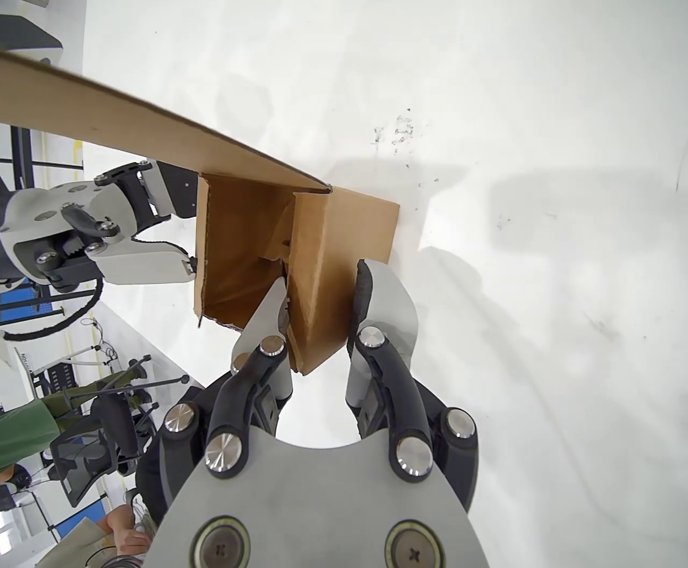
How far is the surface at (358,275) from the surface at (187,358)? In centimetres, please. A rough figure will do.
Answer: 31cm
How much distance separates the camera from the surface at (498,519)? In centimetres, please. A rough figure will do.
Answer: 14cm
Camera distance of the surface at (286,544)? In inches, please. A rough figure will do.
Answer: 2in
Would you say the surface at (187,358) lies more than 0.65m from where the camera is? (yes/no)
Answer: No
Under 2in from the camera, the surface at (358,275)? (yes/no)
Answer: No
